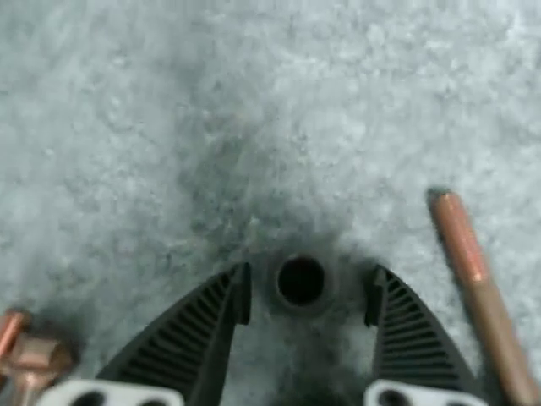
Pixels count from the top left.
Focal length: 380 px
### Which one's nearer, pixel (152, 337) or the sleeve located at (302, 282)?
pixel (152, 337)

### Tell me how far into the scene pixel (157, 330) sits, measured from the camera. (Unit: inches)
3.5 inches

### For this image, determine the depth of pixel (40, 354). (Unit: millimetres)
110 millimetres

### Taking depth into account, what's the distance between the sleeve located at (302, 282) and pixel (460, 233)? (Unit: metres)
0.051 metres

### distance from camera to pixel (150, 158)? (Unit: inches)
5.4 inches

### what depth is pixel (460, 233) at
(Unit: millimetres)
117 millimetres

